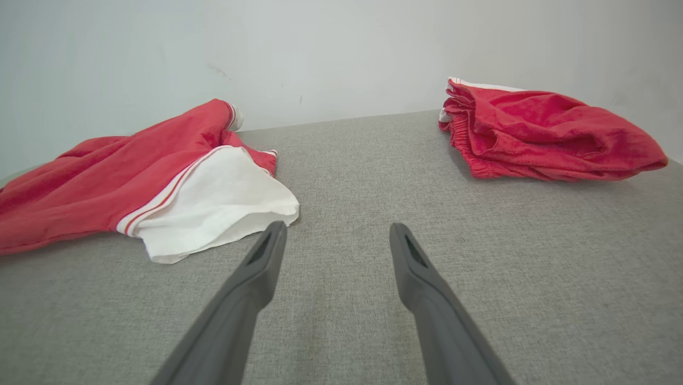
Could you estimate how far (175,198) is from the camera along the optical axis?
0.687 ft

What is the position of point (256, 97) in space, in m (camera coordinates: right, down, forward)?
(-0.184, -0.204, 0.568)

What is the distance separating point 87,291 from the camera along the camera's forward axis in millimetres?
186

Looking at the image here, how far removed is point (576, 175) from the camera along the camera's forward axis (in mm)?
201

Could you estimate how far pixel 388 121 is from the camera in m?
0.365

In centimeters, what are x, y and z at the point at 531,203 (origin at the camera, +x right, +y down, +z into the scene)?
(14.7, 0.8, 20.4)

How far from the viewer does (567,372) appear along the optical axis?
0.123m

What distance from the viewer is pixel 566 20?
48.5 centimetres

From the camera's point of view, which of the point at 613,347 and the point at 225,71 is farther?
the point at 225,71

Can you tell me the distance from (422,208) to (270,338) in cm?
14.0

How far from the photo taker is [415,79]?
547mm

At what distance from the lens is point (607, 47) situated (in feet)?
1.677

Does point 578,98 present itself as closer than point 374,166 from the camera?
No

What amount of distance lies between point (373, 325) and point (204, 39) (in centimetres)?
58.4

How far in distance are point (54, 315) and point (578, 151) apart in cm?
41.1

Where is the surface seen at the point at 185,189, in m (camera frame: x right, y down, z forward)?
(-0.125, -0.002, 0.210)

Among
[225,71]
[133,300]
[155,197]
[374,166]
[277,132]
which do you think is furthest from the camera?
[225,71]

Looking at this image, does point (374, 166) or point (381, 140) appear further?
point (381, 140)

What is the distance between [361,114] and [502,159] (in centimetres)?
41.3

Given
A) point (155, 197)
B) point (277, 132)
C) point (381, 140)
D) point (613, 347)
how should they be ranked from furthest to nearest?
1. point (277, 132)
2. point (381, 140)
3. point (155, 197)
4. point (613, 347)

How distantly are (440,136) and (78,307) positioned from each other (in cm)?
35.7

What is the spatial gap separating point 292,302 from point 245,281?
0.095 metres

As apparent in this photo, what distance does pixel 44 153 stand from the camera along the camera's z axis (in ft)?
2.135
